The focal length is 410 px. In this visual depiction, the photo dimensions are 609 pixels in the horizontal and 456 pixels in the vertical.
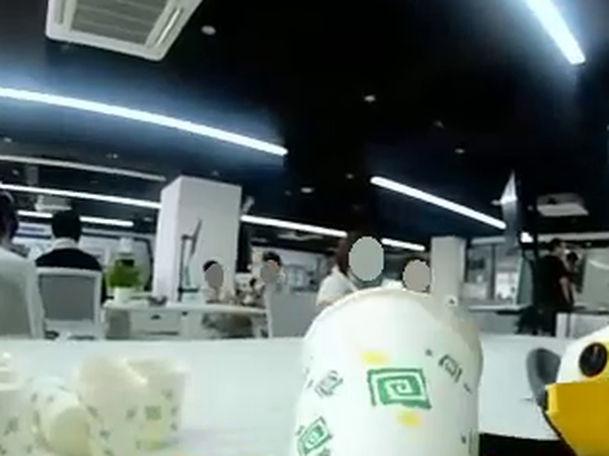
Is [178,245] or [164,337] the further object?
[178,245]

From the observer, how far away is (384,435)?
87 millimetres

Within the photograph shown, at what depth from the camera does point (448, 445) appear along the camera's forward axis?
8.6 centimetres

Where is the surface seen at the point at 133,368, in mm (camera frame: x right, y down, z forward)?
(-184, 138, 384)

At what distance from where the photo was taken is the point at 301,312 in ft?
6.50

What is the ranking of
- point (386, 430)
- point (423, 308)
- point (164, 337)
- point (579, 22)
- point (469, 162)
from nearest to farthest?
point (386, 430) < point (423, 308) < point (579, 22) < point (164, 337) < point (469, 162)

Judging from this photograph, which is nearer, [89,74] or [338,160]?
[89,74]

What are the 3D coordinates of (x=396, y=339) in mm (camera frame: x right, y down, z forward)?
(26, 32, 113)

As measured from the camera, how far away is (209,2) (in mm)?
2347

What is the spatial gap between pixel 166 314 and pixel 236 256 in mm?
2451

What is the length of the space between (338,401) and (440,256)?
5249 millimetres

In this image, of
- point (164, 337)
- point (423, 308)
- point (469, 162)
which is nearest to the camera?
point (423, 308)

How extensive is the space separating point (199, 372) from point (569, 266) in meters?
4.43

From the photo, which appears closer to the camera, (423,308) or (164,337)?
(423,308)

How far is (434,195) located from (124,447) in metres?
5.09

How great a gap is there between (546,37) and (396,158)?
94.22 inches

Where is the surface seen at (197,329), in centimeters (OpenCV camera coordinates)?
(-83.2, 74.4, 296.8)

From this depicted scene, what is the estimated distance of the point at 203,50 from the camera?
2857 mm

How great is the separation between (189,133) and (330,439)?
448.3 centimetres

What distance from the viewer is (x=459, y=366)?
109mm

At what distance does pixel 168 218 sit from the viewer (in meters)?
4.98

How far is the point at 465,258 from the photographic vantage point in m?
4.95

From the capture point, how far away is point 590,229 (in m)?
4.57
